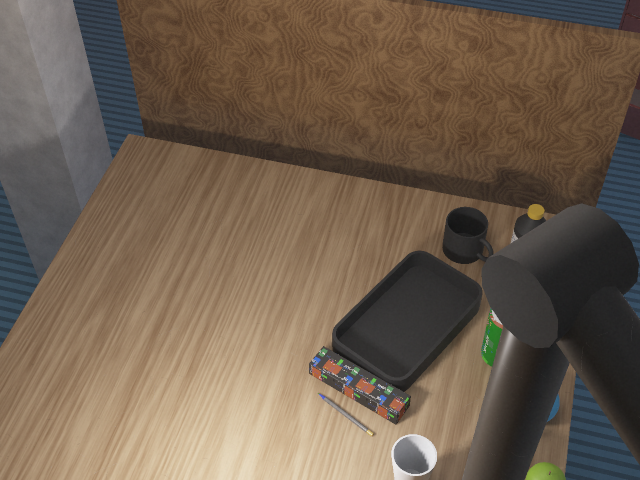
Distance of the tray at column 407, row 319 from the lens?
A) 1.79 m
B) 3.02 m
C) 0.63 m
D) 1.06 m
A) 1.79 m

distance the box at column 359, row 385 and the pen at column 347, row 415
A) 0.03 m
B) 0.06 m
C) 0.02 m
B) 0.06 m

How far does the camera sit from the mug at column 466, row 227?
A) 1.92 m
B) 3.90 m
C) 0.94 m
A) 1.92 m

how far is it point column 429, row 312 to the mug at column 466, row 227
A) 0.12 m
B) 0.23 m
B) 0.23 m

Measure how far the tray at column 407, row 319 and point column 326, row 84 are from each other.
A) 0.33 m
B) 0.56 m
B) 0.56 m

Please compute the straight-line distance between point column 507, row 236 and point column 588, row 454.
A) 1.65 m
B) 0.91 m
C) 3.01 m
B) 0.91 m

